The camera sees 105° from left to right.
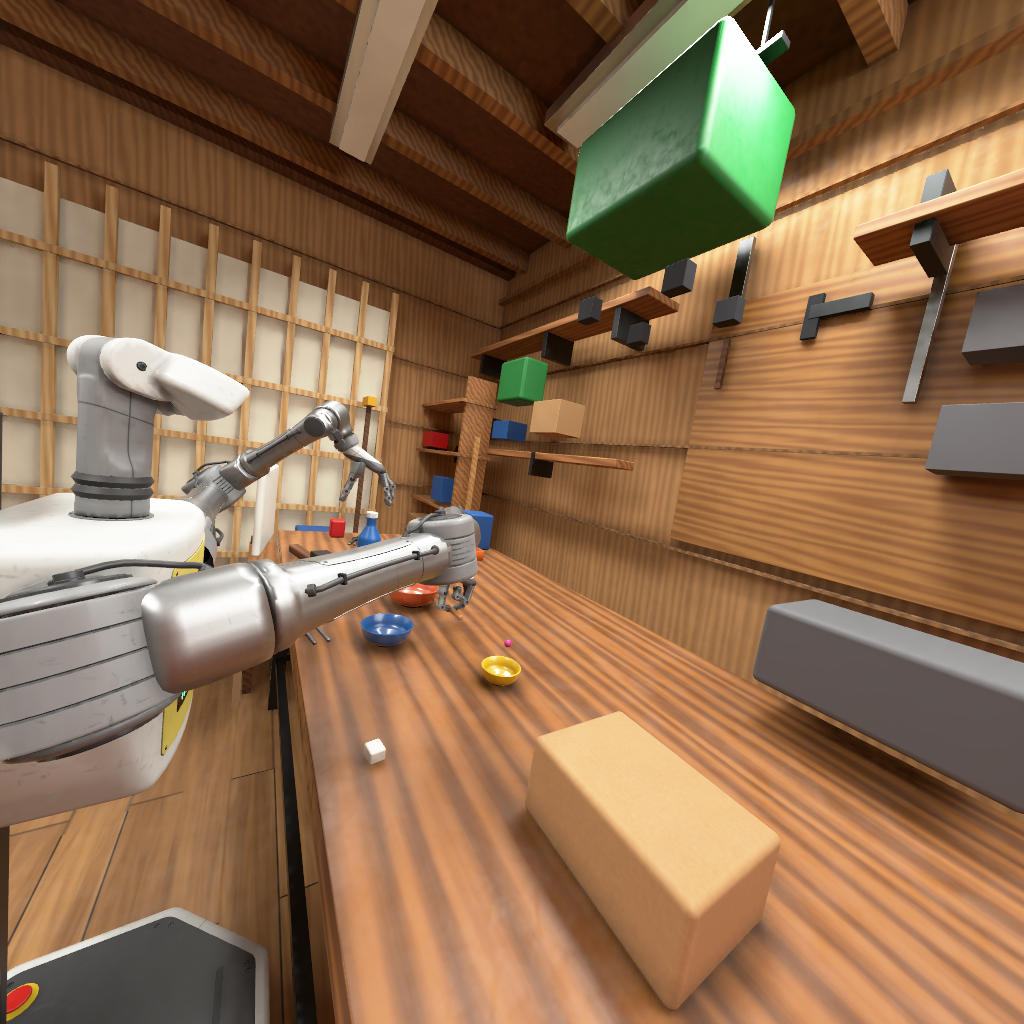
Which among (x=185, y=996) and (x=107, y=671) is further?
(x=185, y=996)

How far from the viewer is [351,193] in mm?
2659

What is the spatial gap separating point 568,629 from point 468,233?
3.09 meters

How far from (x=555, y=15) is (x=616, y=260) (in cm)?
91.9

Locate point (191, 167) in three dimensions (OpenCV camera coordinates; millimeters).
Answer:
(-1910, -2053, 2312)

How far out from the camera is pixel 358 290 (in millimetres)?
2889

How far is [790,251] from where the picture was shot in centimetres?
159.5

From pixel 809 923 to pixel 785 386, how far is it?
166.4 cm

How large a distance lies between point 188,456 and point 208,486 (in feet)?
6.87

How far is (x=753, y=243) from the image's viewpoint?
5.472 ft

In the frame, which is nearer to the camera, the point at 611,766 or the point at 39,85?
the point at 611,766

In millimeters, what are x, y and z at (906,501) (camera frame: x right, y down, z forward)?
(1257, -33, 1236)

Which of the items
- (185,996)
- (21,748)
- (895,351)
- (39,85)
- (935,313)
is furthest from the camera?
(39,85)

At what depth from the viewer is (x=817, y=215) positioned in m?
1.52

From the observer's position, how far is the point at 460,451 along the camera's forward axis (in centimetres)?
269.5

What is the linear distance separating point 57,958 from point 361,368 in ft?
9.56

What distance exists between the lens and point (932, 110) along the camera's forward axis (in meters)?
1.27

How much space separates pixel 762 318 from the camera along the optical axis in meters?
1.64

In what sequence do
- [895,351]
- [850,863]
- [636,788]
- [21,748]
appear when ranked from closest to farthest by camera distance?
1. [21,748]
2. [636,788]
3. [850,863]
4. [895,351]

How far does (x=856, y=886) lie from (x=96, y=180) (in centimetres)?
388.5

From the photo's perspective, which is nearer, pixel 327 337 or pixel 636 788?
pixel 636 788

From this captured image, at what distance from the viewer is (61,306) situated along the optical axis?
207.3 cm

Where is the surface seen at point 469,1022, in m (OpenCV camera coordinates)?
(-0.033, 0.394, 0.299)
